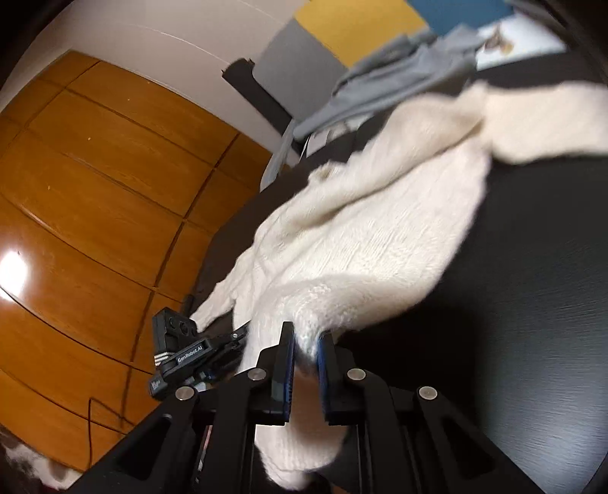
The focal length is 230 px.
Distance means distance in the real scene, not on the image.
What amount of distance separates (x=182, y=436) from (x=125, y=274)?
1.164m

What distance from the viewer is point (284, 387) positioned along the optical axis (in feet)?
0.258

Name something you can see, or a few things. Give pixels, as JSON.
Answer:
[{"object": "white knit sweater", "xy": [365, 243]}, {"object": "dark table", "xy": [532, 304]}]

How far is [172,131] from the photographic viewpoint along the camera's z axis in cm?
109.5

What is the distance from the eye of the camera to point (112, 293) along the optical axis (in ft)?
2.708

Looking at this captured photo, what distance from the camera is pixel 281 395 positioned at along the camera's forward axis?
7.5 centimetres

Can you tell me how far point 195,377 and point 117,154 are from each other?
1.296m

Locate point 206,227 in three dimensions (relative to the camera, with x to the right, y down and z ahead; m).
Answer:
(-0.533, -0.204, 1.200)

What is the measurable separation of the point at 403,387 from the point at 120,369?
1.223m

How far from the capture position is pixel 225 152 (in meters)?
1.335

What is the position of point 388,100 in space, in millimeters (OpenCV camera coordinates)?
(247, -480, 523)

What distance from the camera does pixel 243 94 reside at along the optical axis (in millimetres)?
1015

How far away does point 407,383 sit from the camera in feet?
0.475

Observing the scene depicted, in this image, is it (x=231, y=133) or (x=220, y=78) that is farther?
(x=231, y=133)

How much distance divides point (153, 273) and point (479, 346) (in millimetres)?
1216

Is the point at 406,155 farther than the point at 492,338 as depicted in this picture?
Yes

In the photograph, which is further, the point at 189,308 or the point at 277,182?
the point at 189,308

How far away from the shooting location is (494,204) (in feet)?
0.455
